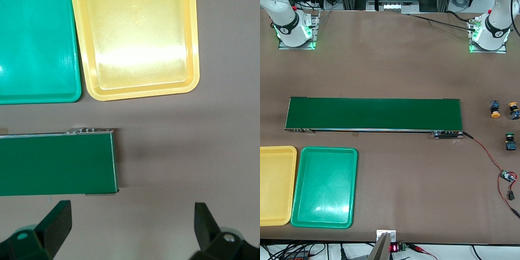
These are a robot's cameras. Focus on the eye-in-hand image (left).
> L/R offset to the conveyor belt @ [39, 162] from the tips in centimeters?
24.6 left
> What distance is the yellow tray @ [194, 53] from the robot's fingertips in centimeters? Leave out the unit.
40.6
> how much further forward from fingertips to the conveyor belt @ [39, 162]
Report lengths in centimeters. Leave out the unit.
32.9
